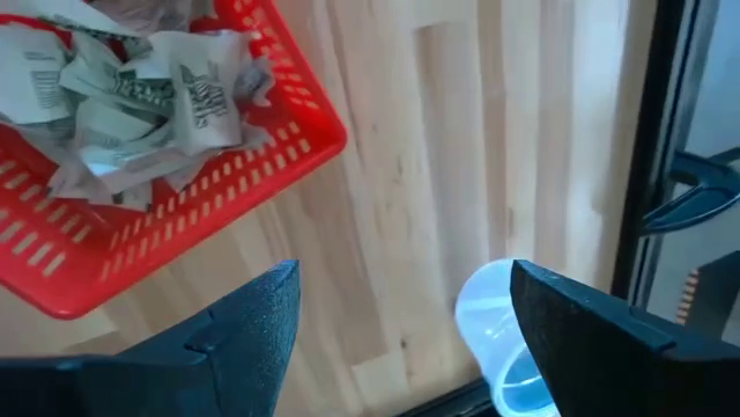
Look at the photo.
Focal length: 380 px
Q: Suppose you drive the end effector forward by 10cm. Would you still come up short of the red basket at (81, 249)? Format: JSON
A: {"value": false}
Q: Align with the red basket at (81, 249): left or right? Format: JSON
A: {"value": "left"}
